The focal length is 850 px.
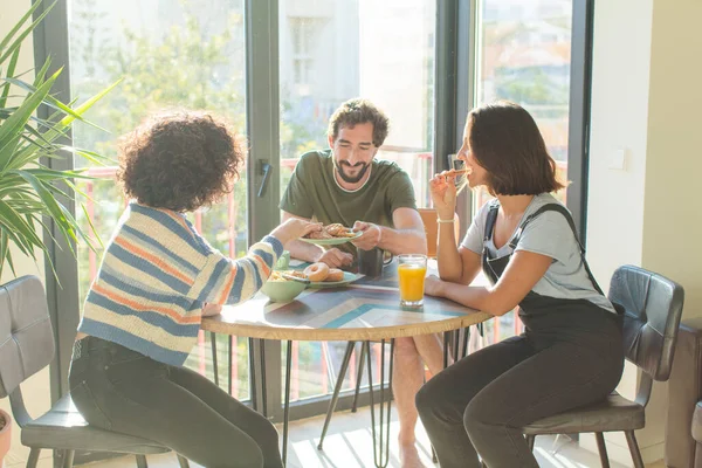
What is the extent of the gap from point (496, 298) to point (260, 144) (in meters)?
1.53

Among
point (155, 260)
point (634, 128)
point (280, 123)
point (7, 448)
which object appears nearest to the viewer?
point (155, 260)

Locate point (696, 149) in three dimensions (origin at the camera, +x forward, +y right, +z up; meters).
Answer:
(3.01, 1.22, 0.30)

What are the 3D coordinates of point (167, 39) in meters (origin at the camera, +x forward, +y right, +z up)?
(3.20, -0.69, 0.73)

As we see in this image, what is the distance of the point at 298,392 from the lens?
12.1ft

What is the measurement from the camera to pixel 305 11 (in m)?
3.46

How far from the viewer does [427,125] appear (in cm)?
388

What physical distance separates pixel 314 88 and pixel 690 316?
1.71m

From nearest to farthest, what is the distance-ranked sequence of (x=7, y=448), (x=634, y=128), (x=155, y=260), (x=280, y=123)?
(x=155, y=260) → (x=7, y=448) → (x=634, y=128) → (x=280, y=123)

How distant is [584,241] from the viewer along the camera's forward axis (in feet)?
10.4

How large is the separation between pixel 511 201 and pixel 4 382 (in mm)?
1384

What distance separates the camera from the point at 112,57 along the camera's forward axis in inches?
122

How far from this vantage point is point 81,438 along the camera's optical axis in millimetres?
1962

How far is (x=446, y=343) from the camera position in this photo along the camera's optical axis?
2.51 m

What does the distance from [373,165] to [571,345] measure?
119 cm

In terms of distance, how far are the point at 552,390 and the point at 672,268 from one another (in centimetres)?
116

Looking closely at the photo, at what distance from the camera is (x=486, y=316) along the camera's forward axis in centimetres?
214

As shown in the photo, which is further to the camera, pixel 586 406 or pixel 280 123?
pixel 280 123

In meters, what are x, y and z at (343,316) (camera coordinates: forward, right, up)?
(2.07, -0.02, -0.20)

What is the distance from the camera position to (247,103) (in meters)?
3.36

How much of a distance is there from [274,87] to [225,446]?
181 cm

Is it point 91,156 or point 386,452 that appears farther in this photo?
point 386,452

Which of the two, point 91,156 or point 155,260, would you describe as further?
point 91,156
